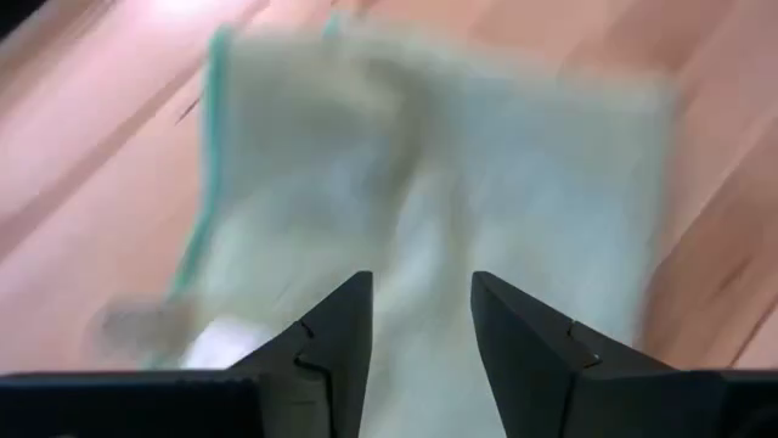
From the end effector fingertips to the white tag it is 10.3 cm.
